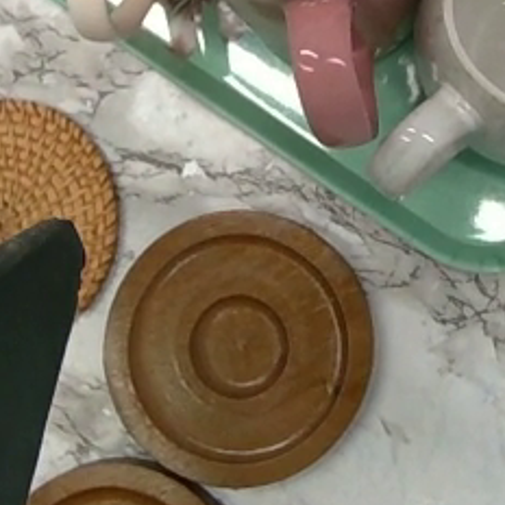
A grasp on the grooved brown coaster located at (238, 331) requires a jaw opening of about 10.8 cm.
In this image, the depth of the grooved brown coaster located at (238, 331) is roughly 34.8 cm.
